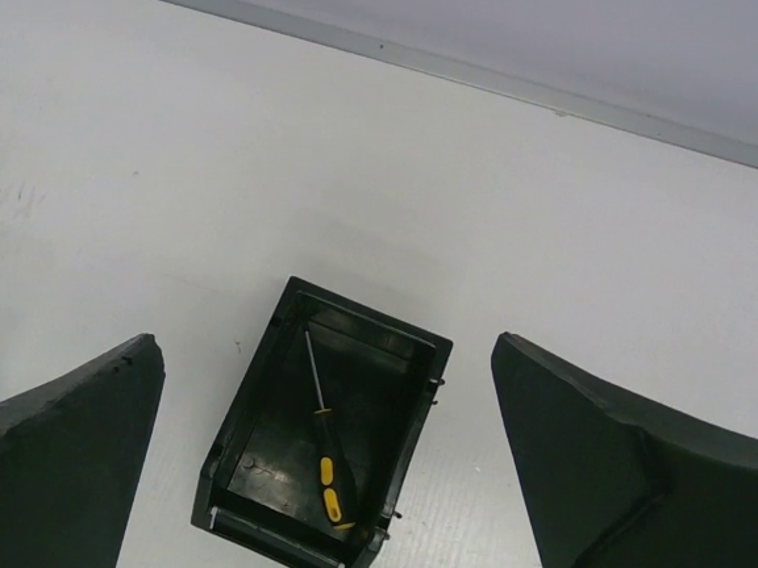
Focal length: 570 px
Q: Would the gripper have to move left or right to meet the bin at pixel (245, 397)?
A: Left.
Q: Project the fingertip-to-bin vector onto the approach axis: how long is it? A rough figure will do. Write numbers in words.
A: Nine centimetres.
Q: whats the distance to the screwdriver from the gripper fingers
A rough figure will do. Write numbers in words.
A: Twenty-nine centimetres.
